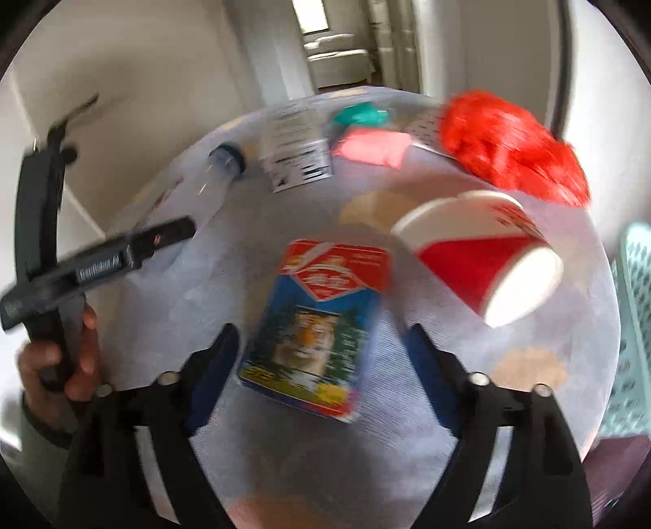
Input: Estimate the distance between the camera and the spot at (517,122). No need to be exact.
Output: 109 millimeters
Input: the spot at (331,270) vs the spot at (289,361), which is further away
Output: the spot at (331,270)
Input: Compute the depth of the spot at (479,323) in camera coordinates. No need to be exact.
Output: 109 millimeters
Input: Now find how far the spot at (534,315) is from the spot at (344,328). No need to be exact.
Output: 108 millimeters
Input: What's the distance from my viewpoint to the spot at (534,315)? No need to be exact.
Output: 101 millimeters
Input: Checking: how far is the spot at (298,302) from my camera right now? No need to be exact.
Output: 118 millimeters
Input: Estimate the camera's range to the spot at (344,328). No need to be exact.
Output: 106 millimeters
